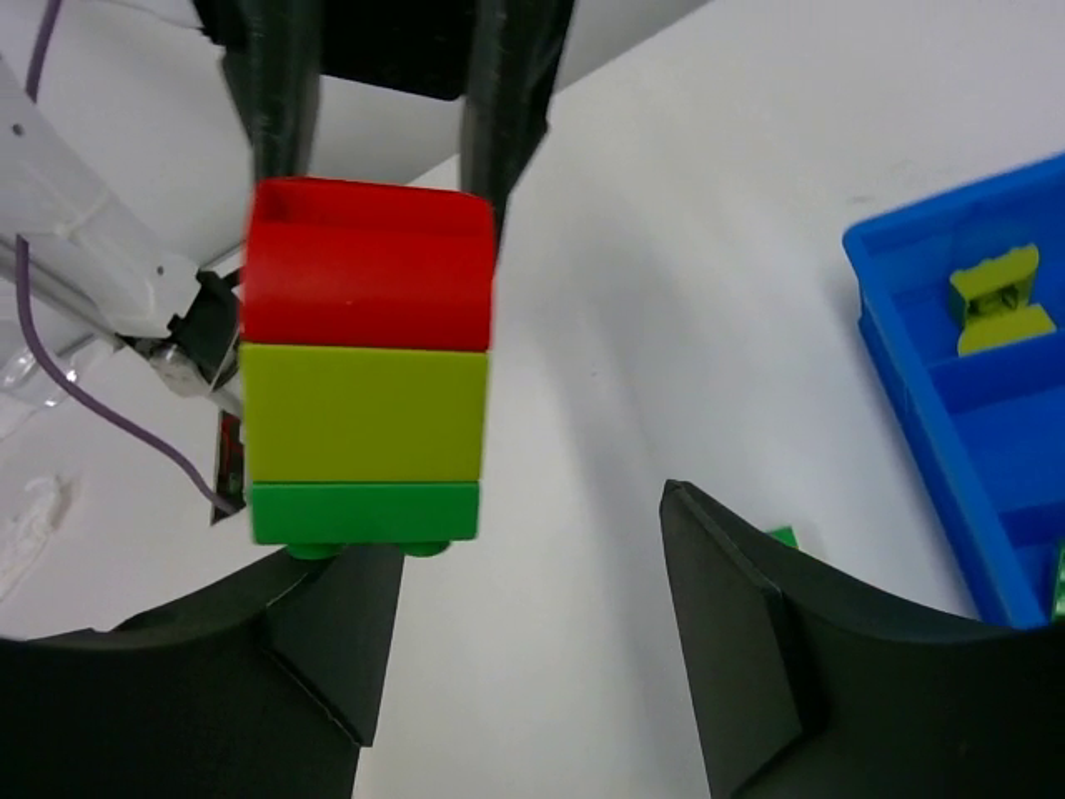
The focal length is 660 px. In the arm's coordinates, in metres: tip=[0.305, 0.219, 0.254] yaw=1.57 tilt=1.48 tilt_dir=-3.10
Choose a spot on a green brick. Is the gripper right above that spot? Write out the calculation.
Green brick: pixel (335, 415)
Spot straight below the gripper: (532, 502)
Error right in the picture ≈ 0.002 m
Error up in the picture ≈ -0.020 m (measured parallel to the ground, though from here the point appears above the landing spot)
Picture right, in the arm's axes = (cos(yaw), sin(yaw)) = (cos(1.57), sin(1.57)) = (0.001, 1.000)
Picture up, in the arm's axes = (-sin(yaw), cos(yaw)) = (-1.000, 0.001)
Move = error right · picture right + error up · picture up = 0.002 · (0.001, 1.000) + (-0.020) · (-1.000, 0.001) = (0.020, 0.002) m
Target = tip + move = (0.305, 0.219) + (0.020, 0.002) = (0.325, 0.221) m
Length of the move = √(0.020² + 0.002²) = 0.02010 m
Lined up (within 0.02 m)? 0.02010 ≥ 0.02, so no
